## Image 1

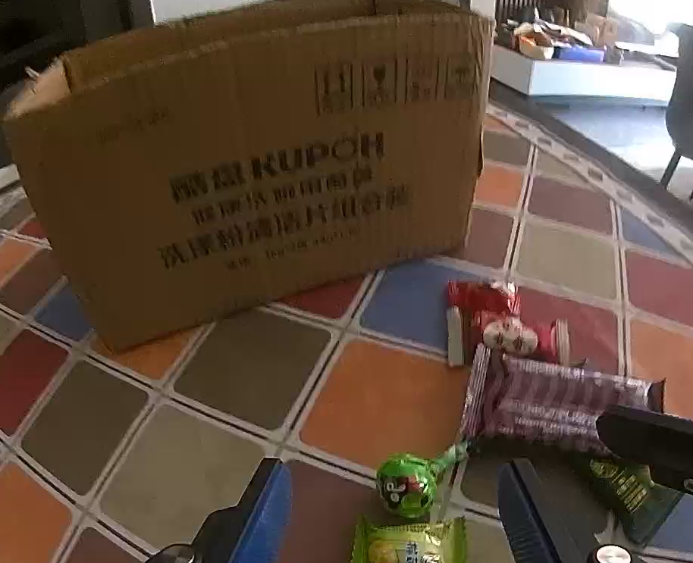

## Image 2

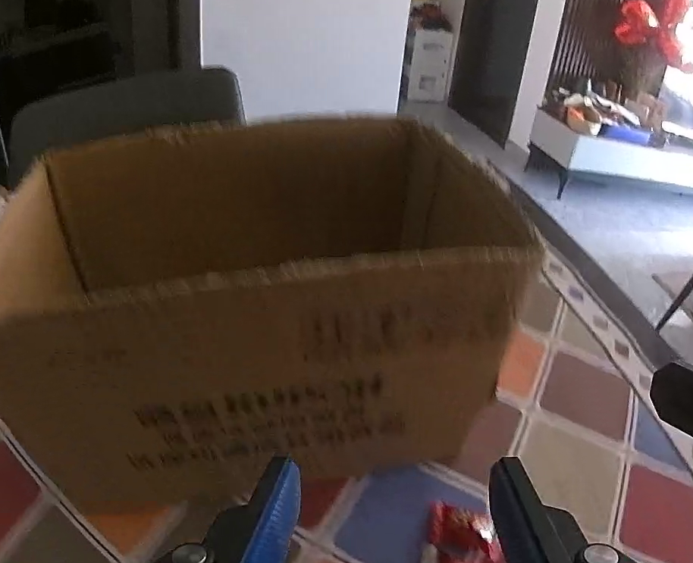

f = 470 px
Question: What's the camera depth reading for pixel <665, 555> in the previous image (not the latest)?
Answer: 5.4 in, roughly.

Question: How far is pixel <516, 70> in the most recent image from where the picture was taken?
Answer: Estimated at 105.0 in.

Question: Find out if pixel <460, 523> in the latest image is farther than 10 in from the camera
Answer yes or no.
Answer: No

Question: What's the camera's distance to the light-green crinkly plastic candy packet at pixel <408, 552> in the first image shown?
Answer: Around 5.7 in.

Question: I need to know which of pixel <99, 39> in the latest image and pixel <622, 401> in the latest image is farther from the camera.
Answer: I'd go with pixel <99, 39> in the latest image.

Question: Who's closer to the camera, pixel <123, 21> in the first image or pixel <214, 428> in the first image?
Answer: Pixel <214, 428> in the first image, it seems.

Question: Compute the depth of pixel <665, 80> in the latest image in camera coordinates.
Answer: The depth is 83.4 in.

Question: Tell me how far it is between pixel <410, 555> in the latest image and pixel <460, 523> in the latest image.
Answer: 1.2 in or so.

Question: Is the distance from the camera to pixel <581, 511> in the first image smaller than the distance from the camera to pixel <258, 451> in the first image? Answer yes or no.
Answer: Yes

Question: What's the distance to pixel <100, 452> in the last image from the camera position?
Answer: 6.9 in or so.

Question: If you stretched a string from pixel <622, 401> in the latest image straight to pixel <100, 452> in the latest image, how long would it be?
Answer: Around 12.9 in, point to point.

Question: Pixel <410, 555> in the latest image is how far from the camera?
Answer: I'd say 8.0 in.

